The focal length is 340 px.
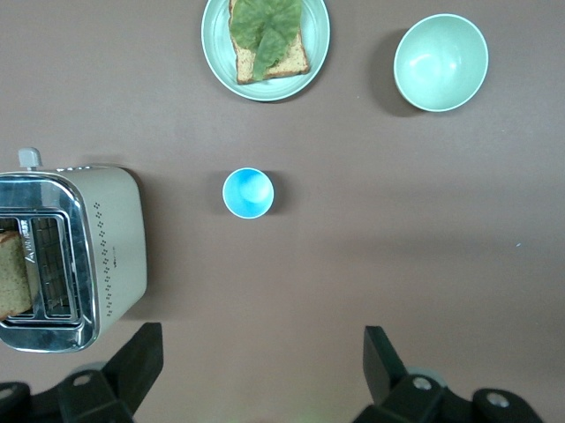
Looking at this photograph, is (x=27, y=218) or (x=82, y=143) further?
(x=82, y=143)

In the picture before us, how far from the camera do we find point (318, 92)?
1.832 feet

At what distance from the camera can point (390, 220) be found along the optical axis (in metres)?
0.595

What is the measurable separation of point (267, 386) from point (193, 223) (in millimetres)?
350

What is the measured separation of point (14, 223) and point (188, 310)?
1.022ft

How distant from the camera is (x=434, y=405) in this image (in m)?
0.096

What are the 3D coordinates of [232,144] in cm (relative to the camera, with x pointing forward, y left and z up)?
(58.0, 8.9, 11.9)

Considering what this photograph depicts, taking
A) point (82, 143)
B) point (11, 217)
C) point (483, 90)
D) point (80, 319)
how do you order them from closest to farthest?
point (11, 217) < point (80, 319) < point (483, 90) < point (82, 143)

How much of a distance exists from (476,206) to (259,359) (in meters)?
0.481

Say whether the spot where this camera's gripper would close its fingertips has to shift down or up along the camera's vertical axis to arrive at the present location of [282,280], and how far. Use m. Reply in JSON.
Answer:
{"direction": "down", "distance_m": 0.057}

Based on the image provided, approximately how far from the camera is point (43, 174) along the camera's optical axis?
423 mm

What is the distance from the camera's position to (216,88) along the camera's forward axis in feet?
1.848

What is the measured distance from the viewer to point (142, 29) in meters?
0.550

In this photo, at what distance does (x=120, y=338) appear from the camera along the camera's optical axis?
25.92 inches

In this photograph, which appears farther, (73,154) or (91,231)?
(73,154)

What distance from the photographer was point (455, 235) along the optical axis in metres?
0.595

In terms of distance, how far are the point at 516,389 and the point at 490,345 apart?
0.107m

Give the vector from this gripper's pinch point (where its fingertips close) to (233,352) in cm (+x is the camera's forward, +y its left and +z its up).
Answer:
(49.0, 8.9, -20.1)

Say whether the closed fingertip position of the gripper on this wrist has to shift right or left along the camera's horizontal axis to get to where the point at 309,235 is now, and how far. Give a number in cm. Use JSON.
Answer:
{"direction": "right", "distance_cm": 5.3}

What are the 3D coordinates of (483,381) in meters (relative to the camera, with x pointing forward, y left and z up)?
(0.646, -0.377, -0.317)

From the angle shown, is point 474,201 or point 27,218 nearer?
point 27,218

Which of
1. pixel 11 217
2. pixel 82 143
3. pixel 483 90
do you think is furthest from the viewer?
pixel 82 143

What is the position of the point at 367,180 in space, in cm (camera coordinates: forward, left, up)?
(58.3, -14.0, 6.0)

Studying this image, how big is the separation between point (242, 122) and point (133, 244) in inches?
10.56

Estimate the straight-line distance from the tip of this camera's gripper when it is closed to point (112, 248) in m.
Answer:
0.405

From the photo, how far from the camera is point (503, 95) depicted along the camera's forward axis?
0.548m

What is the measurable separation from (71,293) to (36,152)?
0.201 m
